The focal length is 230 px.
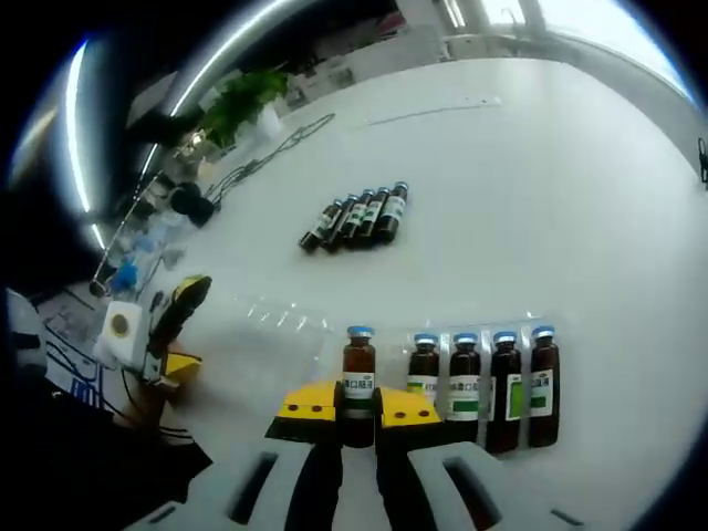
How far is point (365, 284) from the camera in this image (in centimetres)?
19.1

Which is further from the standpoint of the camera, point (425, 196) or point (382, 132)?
point (382, 132)

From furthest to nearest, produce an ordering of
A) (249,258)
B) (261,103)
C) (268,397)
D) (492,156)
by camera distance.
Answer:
(261,103), (249,258), (492,156), (268,397)

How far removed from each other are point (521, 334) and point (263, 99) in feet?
2.842

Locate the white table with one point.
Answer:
[575, 188]

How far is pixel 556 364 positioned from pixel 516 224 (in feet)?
0.381

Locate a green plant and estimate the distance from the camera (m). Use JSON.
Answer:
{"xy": [249, 111], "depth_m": 0.579}

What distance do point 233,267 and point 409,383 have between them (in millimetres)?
297

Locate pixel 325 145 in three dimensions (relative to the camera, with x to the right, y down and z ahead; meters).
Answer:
(-0.081, -0.252, 0.416)

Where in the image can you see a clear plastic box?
[290, 320]

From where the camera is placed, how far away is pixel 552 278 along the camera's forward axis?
0.125 metres

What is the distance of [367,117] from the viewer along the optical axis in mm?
424

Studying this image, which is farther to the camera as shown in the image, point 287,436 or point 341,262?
point 341,262

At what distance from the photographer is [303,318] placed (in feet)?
0.654

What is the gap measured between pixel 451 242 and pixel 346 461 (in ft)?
0.592

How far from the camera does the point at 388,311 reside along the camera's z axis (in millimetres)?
169

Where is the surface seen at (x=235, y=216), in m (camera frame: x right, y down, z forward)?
(-0.272, -0.114, 0.421)

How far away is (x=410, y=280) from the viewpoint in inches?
6.91

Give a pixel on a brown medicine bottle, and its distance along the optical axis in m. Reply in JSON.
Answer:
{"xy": [357, 375], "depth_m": 0.108}

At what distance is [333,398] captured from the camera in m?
0.085

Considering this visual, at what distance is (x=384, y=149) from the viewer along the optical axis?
30.8 centimetres
